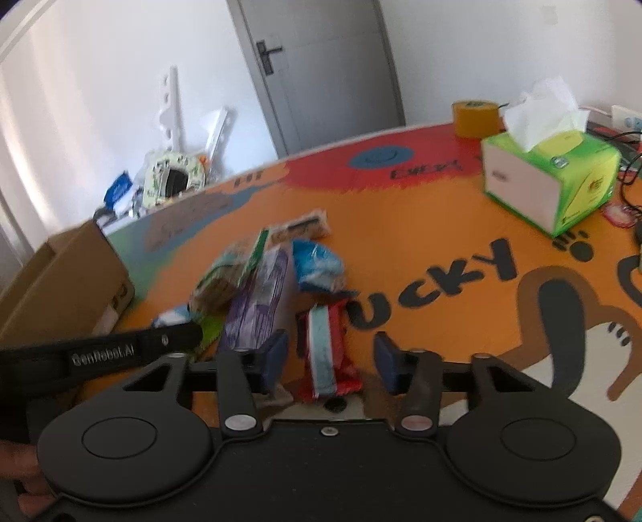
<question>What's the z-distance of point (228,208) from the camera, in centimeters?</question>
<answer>Looks like 39.1cm.</answer>
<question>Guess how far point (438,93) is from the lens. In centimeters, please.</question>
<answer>I'd say 115.3cm.</answer>
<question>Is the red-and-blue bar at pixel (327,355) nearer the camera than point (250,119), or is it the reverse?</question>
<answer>Going with the red-and-blue bar at pixel (327,355).</answer>
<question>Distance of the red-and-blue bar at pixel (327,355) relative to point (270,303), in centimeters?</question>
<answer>Roughly 4.9cm in a straight line.</answer>
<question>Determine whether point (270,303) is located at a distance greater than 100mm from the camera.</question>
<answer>yes</answer>
